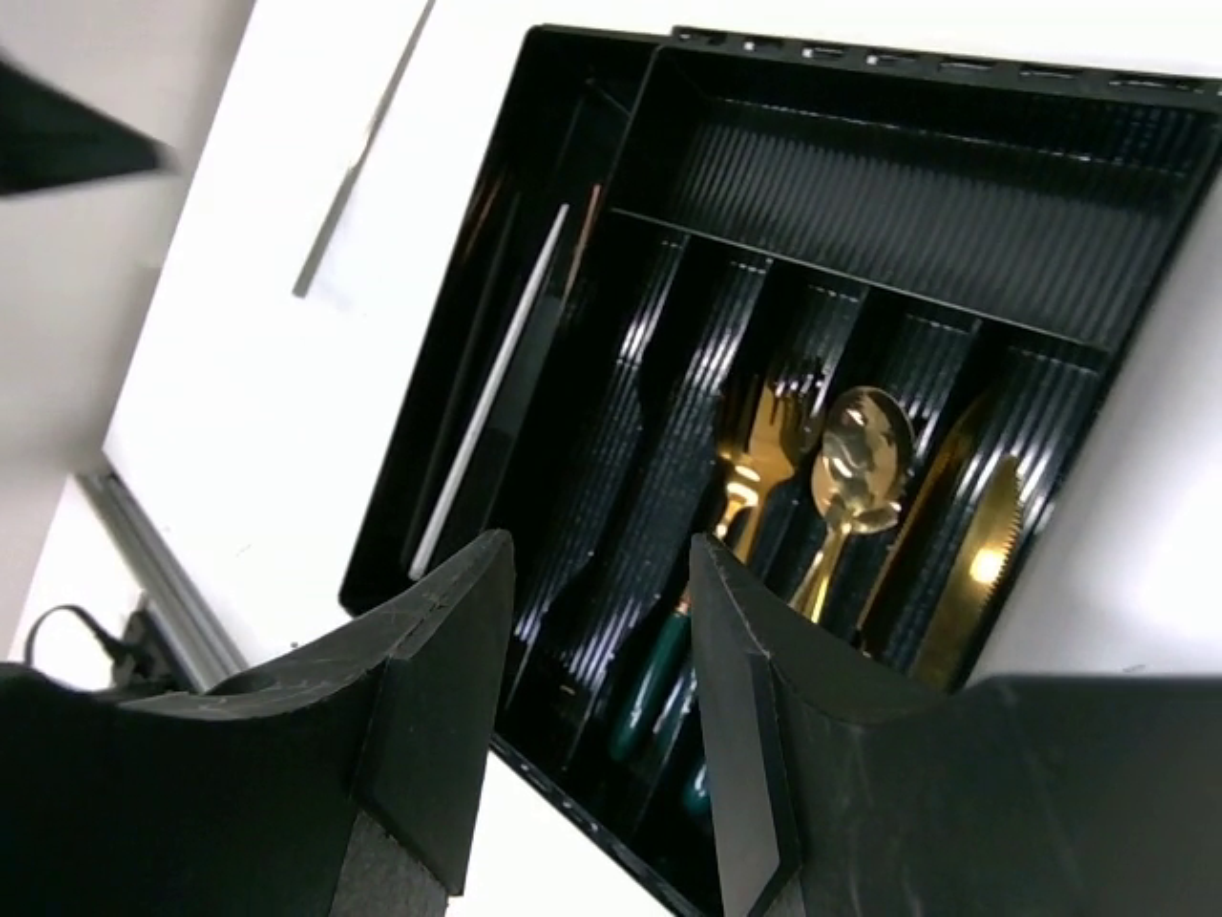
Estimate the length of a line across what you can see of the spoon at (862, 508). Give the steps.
Actual size ~ 3.3 cm
Opposite edges: (814, 497), (898, 517)
Size in the image = sqrt((898 - 814)**2 + (517 - 497)**2) = 86 px
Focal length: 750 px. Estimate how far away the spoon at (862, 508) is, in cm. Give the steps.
Distance from the camera = focal length * actual size / size in the image = 750 * 3.3 / 86 = 28.8 cm
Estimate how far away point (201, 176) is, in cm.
64.3
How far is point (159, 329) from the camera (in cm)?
66.3
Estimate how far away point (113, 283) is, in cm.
66.6
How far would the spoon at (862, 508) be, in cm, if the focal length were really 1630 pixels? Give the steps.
Distance from the camera = focal length * actual size / size in the image = 1630 * 3.3 / 86 = 62.5 cm
